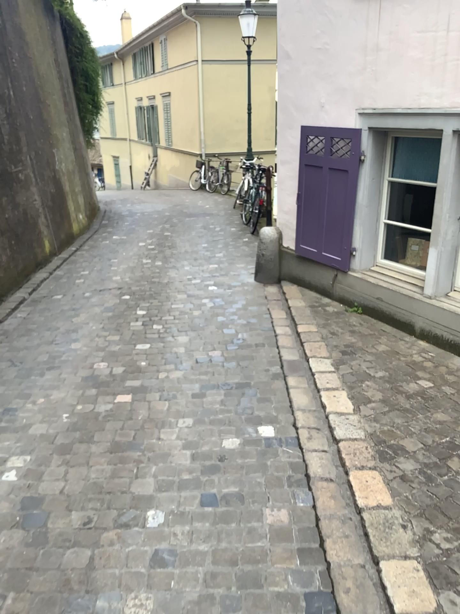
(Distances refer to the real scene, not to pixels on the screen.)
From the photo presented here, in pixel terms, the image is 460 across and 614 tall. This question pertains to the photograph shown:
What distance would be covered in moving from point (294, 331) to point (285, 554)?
219cm

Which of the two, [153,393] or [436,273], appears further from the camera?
[436,273]

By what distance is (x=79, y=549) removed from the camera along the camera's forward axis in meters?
1.92

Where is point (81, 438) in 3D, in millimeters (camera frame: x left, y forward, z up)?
(756, 2635, -710)

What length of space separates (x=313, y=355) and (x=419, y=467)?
1277mm

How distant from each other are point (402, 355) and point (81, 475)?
2.22 metres

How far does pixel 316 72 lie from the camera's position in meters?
4.28

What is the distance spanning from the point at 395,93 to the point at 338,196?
0.94 m

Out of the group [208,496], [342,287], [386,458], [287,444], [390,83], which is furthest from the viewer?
[342,287]

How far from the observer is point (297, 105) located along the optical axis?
4.62 meters

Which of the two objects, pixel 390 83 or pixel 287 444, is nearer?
pixel 287 444

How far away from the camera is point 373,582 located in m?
1.77

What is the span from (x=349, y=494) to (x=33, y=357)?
8.13ft

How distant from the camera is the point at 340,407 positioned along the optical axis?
2814mm

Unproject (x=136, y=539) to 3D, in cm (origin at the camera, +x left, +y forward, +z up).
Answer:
(35, 197, -91)

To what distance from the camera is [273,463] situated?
7.93ft

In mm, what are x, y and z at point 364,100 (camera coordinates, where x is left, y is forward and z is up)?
(-1005, 3822, 1481)

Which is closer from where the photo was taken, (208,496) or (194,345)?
(208,496)

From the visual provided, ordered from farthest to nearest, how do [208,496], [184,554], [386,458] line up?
[386,458] > [208,496] > [184,554]

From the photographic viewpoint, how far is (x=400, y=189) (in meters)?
4.06

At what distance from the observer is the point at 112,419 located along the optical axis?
281 centimetres

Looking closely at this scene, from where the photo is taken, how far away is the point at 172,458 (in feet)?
8.08

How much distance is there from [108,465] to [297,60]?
12.3 feet
